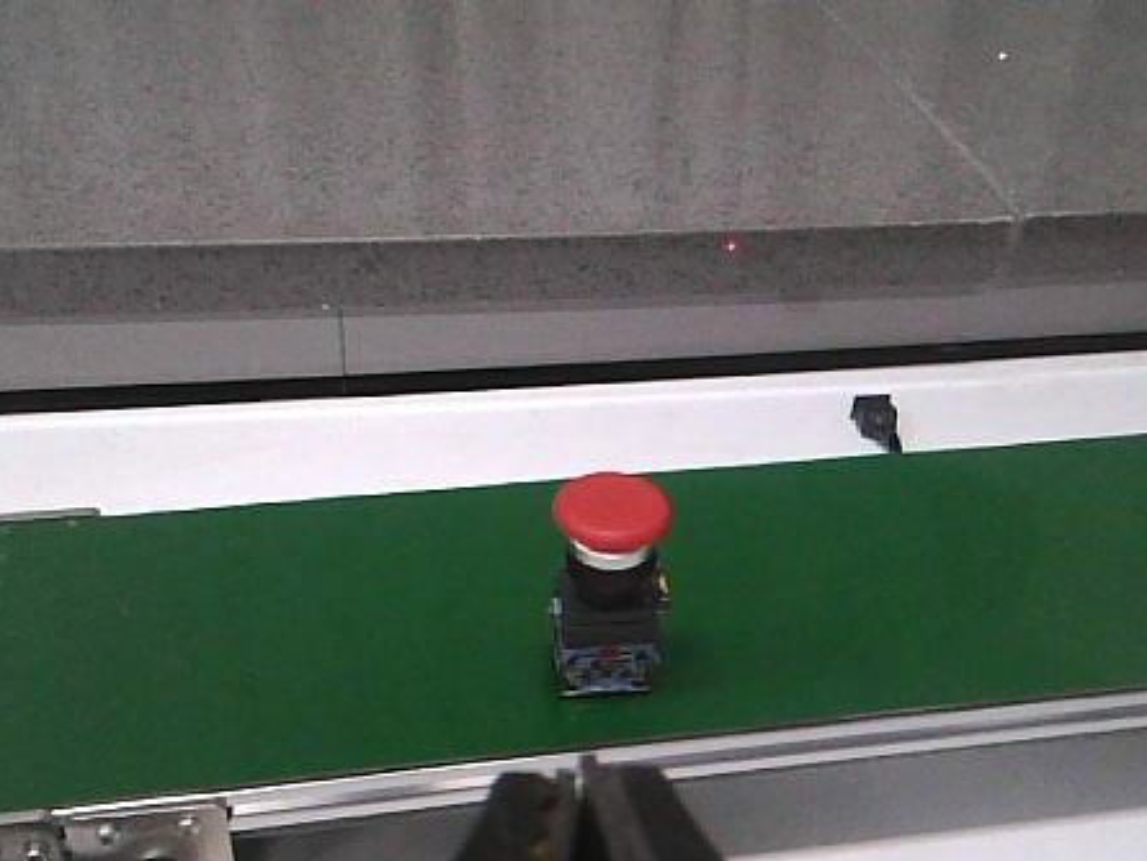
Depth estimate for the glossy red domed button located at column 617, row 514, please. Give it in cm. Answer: 40.8
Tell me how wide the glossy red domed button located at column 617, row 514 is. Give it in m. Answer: 0.038
